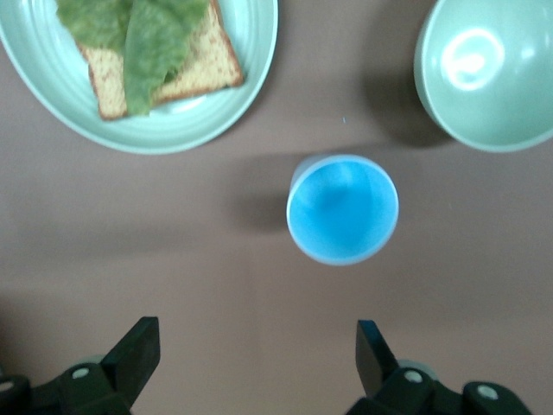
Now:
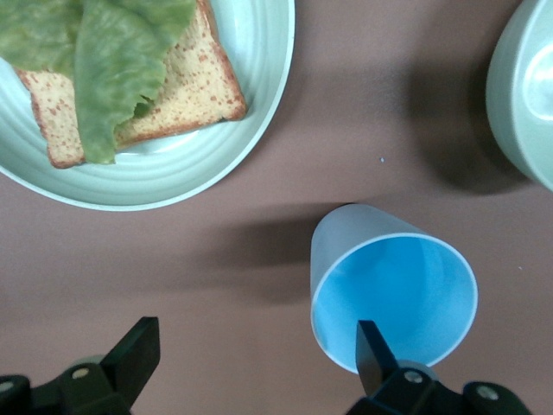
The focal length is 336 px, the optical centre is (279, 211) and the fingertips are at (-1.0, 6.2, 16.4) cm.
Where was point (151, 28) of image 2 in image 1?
[178, 19]
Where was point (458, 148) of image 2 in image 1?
[401, 113]
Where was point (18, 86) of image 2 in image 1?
[79, 59]
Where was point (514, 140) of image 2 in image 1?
[426, 99]
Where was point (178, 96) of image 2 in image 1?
[194, 68]
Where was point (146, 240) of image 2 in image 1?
[166, 180]
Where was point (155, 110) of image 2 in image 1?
[178, 78]
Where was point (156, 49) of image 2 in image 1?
[182, 34]
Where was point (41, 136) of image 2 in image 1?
[94, 97]
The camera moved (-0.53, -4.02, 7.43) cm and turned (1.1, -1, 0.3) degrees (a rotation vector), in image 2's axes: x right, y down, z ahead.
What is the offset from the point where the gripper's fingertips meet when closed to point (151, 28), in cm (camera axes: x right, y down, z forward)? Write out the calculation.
Match in image 1: (178, 19)
Lens distortion: small
With the camera's turn undone = (178, 19) rotated by (-1.1, 1, -0.3) degrees = (184, 29)
Shift in x = 184 - 151 = 33 px
Pixels from centre = 184 - 279 = -95 px
Depth = (focal length * move right - pixels from centre * move ahead) / shift = (336 * (-0.53) - (-95) * 7.43) / 33 = (-178.08 - (-705.85)) / 33 = 527.77 / 33 = 16.0 cm
Right of the camera = (x - centre x) * depth / focal length = (151 - 279) * 16.0 / 336 = -6.1 cm
Down from the camera = (y - centre y) * depth / focal length = (28 - 211) * 16.0 / 336 = -8.7 cm
From the fingertips = (right, down, depth) - fingertips = (-6.1, -8.7, 16.0) - (-1.0, 6.2, 16.4) = (-5.1, -14.9, -0.4) cm
Between the fingers? no
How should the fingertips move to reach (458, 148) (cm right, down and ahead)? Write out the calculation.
Match in image 1: (401, 113)
Lens distortion: small
With the camera's turn undone = (401, 113) rotated by (-1.1, 1, -0.3) degrees = (406, 119)
Shift in x = 406 - 458 = -52 px
Pixels from centre = 406 - 279 = 127 px
Depth = (focal length * move right - pixels from centre * move ahead) / shift = (336 * (-0.53) - 127 * 7.43) / (-52) = (-178.08 - 943.61) / (-52) = -1121.69 / (-52) = 21.6 cm
Right of the camera ≈ 11.7 cm
Down from the camera ≈ -4.1 cm
From the fingertips = (right, down, depth) - fingertips = (11.7, -4.1, 21.6) - (-1.0, 6.2, 16.4) = (12.7, -10.3, 5.2) cm
Between the fingers? no
